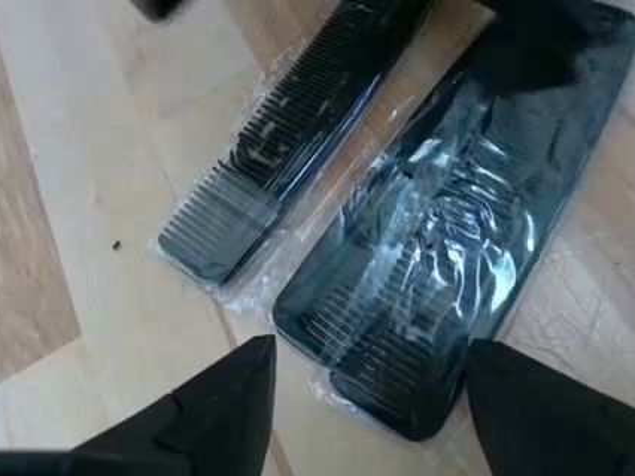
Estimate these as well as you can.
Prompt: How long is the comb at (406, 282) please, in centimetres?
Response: 10.3 centimetres

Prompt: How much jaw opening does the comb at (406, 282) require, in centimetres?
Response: 4.8 centimetres

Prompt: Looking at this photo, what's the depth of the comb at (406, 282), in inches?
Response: 4.8 inches

